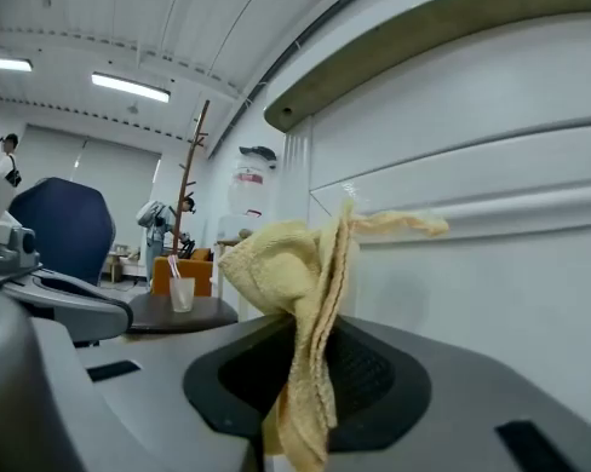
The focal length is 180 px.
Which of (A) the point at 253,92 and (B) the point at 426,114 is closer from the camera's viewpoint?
(B) the point at 426,114

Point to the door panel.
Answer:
[532,281]

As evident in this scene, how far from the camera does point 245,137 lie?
2026mm

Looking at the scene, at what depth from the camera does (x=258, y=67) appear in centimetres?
175.3

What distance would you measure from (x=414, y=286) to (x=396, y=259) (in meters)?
0.019

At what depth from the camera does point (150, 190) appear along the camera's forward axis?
3.202m

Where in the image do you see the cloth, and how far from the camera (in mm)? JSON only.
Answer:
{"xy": [313, 357], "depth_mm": 96}

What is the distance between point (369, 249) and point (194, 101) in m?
3.546

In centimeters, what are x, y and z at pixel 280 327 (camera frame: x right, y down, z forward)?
(-0.8, 4.7, 9.0)

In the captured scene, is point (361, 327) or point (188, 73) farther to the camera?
point (188, 73)

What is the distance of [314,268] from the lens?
100 millimetres

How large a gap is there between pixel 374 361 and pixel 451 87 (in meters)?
0.159

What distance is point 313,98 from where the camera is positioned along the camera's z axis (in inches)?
6.07

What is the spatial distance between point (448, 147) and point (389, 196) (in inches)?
1.83

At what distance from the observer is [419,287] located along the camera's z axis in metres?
0.088

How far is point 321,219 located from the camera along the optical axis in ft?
0.483

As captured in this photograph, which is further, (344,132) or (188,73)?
(188,73)

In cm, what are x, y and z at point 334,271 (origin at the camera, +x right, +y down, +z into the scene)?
(2.1, 1.9, 9.4)

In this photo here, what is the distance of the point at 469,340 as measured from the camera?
6.2cm
